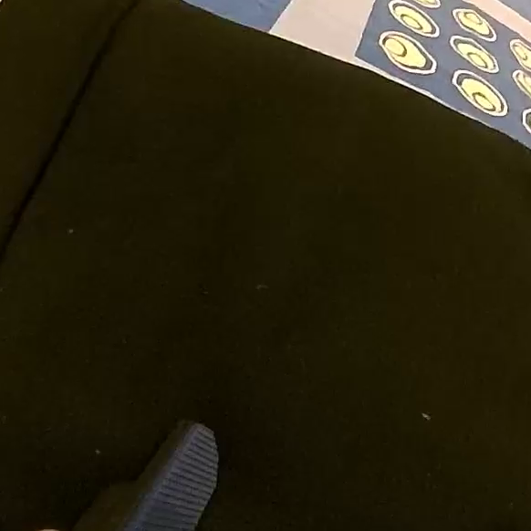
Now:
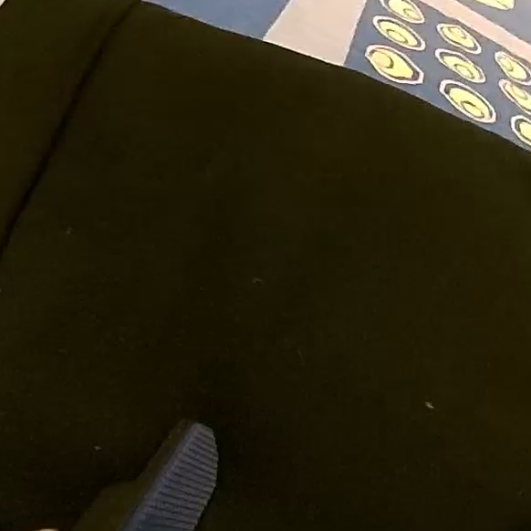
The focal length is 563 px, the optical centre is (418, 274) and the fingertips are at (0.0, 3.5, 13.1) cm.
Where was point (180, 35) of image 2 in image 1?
[187, 27]
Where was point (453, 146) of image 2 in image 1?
[456, 148]
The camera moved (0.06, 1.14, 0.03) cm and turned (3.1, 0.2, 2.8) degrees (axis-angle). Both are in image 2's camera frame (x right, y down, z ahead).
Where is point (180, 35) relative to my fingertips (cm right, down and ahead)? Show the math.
In image 1: (187, 27)
Lens distortion: too large to triangulate
Depth ≈ 15.0 cm
Right of the camera ≈ -7.3 cm
Down from the camera ≈ -7.3 cm
From the fingertips = (right, down, depth) - fingertips = (-7.3, -7.3, 15.0) - (0.0, 3.5, 13.1) = (-7.3, -10.8, 1.9) cm
If I closed now, would that point be between the fingertips? no
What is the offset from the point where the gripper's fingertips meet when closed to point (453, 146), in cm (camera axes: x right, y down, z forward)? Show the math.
In image 1: (456, 148)
Lens distortion: small
With the camera's turn undone = (456, 148) rotated by (-3.1, -0.2, -2.8) degrees = (448, 178)
Parallax in y = 178 - 146 = 32 px
Pixels from centre = 178 - 274 = -96 px
Depth = (focal length * move down - pixels from centre * move ahead) / parallax = (563 * 1.14 - (-96) * 0.03) / 32 = (641.82 - (-2.88)) / 32 = 644.7 / 32 = 20.1 cm
Right of the camera = (x - centre x) * depth / focal length = (453 - 418) * 20.1 / 563 = 1.2 cm
Down from the camera = (y - centre y) * depth / focal length = (146 - 274) * 20.1 / 563 = -4.6 cm
From the fingertips = (right, down, depth) - fingertips = (1.2, -4.6, 20.1) - (0.0, 3.5, 13.1) = (1.2, -8.1, 7.0) cm
If I closed now, would that point be between the fingertips? no
